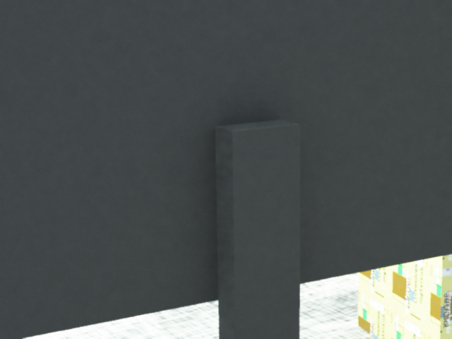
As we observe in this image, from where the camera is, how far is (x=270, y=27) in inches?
29.29

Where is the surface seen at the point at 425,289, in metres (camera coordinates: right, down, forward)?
(0.189, 0.113, 0.984)

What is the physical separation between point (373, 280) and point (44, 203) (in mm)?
490

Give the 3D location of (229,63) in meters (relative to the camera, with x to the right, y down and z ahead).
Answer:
(0.002, -0.075, 0.733)

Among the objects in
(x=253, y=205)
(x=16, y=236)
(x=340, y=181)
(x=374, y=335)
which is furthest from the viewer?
(x=374, y=335)

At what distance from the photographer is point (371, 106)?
2.623 ft

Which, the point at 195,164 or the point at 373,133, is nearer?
the point at 195,164

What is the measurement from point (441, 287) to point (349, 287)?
0.30 m

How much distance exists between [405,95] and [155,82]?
217mm

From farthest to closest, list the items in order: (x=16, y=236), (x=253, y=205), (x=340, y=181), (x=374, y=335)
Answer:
(x=374, y=335)
(x=340, y=181)
(x=253, y=205)
(x=16, y=236)

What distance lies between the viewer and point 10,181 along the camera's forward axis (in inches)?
26.42

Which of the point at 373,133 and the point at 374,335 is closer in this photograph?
the point at 373,133

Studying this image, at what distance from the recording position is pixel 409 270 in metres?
1.01

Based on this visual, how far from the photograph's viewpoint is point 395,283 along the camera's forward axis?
103.7cm

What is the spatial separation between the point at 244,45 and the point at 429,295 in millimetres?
365

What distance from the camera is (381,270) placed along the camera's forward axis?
1.06 m

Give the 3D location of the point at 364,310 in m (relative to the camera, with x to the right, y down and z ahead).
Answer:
(0.147, 0.150, 1.107)

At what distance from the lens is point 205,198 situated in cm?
74.3

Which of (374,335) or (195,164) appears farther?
(374,335)

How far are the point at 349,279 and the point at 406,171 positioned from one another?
0.47 meters

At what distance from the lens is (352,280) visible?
4.195 ft

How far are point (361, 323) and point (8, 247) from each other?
0.54 metres

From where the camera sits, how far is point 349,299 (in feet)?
3.97
